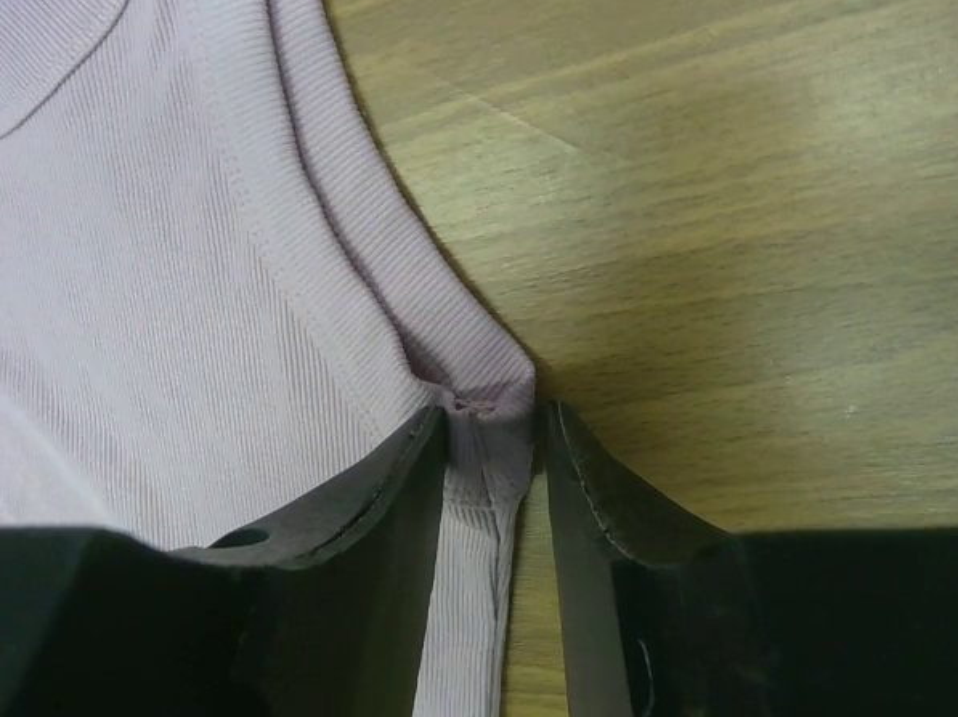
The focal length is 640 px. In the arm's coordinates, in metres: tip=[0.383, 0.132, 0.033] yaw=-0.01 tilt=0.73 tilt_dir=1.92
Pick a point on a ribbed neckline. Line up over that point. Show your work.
Ribbed neckline: pixel (58, 8)
Where the gripper would land: (495, 418)
Gap right in the image ~ -0.116 m
Gap up in the image ~ 0.101 m
Image right, in the arm's axes = (cos(yaw), sin(yaw)) = (cos(-0.01), sin(-0.01)) = (1.000, -0.010)
Image up, in the arm's axes = (-sin(yaw), cos(yaw)) = (0.010, 1.000)
Move = gap right * image right + gap up * image up = -0.116 * (1.000, -0.010) + 0.101 * (0.010, 1.000) = (-0.115, 0.102) m
New position = tip + move = (0.383, 0.132) + (-0.115, 0.102) = (0.268, 0.234) m
Distance to move = sqrt((-0.115)**2 + 0.102**2) = 0.154 m
Lined up already (within 0.02 m)? 0.154 >= 0.02, so no
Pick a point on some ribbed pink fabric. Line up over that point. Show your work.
Ribbed pink fabric: pixel (230, 302)
Where the gripper would land: (495, 418)
Gap right in the image ~ -0.076 m
Gap up in the image ~ 0.025 m
Image right, in the arm's axes = (cos(yaw), sin(yaw)) = (cos(-0.01), sin(-0.01)) = (1.000, -0.010)
Image up, in the arm's axes = (-sin(yaw), cos(yaw)) = (0.010, 1.000)
Move = gap right * image right + gap up * image up = -0.076 * (1.000, -0.010) + 0.025 * (0.010, 1.000) = (-0.076, 0.026) m
New position = tip + move = (0.383, 0.132) + (-0.076, 0.026) = (0.307, 0.158) m
Distance to move = sqrt((-0.076)**2 + 0.026**2) = 0.080 m
Lined up already (within 0.02 m)? 0.080 >= 0.02, so no
